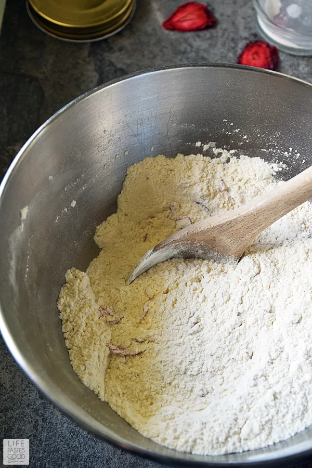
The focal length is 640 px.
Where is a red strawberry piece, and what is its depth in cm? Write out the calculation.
Position in the image: (259, 55)
Endpoints: (239, 54), (278, 57)
Apparent size = √((278 - 239)² + (57 - 54)²) = 39 px
Actual size ≈ 2.8 cm
Depth = focal length · actual size / apparent size = 640 · 2.8 / 39 = 45.9 cm
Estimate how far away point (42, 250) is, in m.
0.364
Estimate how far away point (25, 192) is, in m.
0.355
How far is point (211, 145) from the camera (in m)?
0.407
